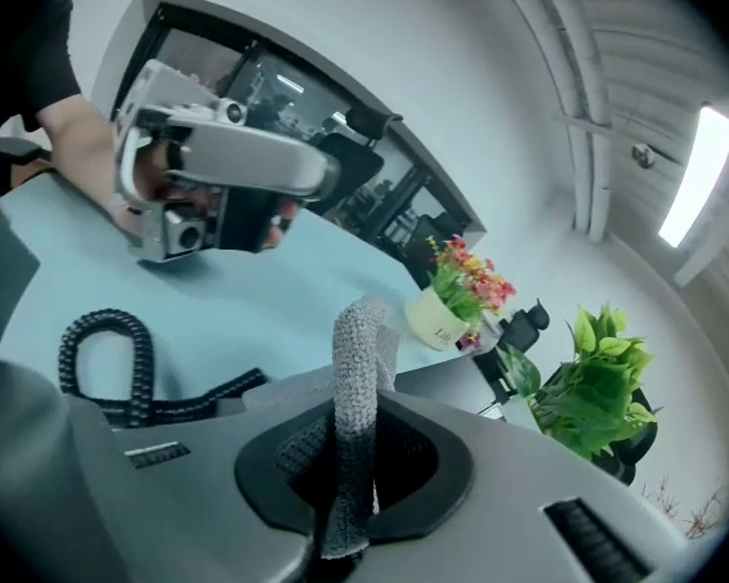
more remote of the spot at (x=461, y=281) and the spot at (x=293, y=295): spot at (x=461, y=281)
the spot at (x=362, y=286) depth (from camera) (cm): 41
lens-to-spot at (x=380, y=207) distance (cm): 215
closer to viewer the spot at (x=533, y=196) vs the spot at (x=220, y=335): spot at (x=220, y=335)
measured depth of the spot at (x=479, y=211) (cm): 215
